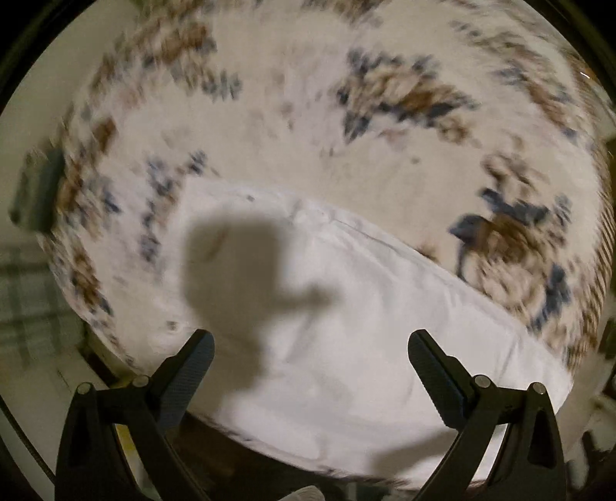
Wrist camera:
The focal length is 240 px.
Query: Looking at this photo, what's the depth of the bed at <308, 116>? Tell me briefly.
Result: Roughly 23.2 cm.
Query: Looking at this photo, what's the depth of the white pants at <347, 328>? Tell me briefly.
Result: That's 22.5 cm.
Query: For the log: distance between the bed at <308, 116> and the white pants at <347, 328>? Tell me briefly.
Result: Estimated: 23.2 cm.
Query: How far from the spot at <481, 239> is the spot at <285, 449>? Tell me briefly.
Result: ~37.5 cm
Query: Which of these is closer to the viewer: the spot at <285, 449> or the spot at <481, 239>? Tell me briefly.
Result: That would be the spot at <481, 239>.
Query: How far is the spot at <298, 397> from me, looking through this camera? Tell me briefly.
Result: Around 24.4 cm.
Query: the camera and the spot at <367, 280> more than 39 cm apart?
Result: no
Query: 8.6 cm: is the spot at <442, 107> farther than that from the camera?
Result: yes
